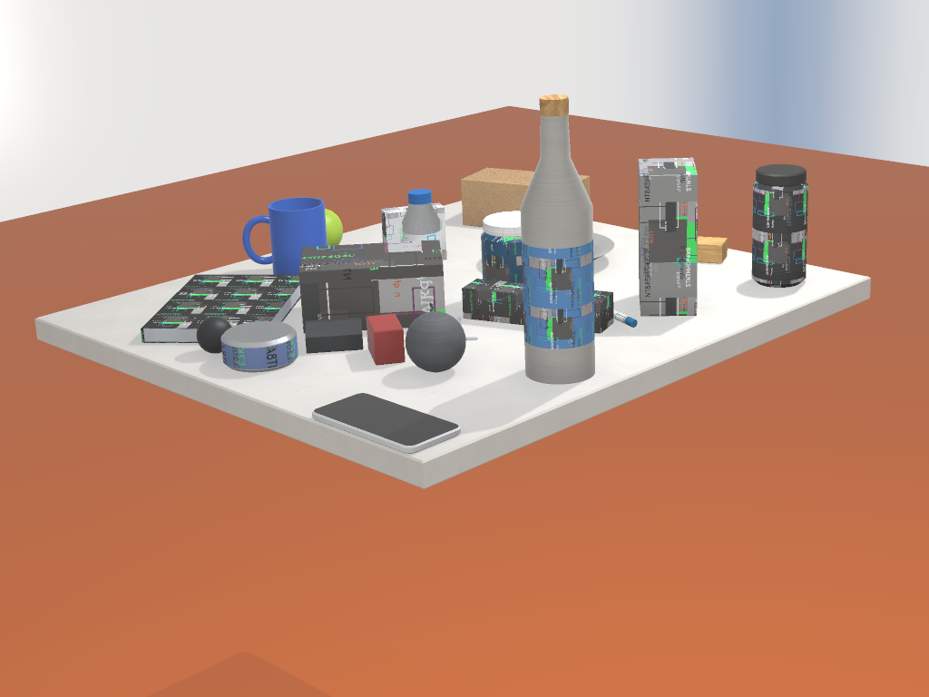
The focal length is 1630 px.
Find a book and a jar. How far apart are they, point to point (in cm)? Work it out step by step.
Book: pixel (222, 302), depth ≈ 201.0 cm
Jar: pixel (779, 225), depth ≈ 200.6 cm
Gap in the image plane ≈ 69.1 cm
Depth gap = 201.0 - 200.6 = 0.4 cm
Distance = √(gap in the image plane² + depth gap²) = √(69.1² + 0.4²) = 69.1 cm
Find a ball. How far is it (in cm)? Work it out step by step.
Location: (435, 341)
Edge pixels: (405, 341), (465, 341)
Size in the image = 465 - 405 = 60 px
True size ≈ 6.5 cm
Distance = focal length × true size / size in the image = 1630 × 6.5 / 60 = 176.6 cm
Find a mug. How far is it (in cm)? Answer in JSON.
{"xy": [289, 231], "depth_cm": 212.5}
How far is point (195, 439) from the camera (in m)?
4.165
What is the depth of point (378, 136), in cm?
770.4
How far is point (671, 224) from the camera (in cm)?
191.1
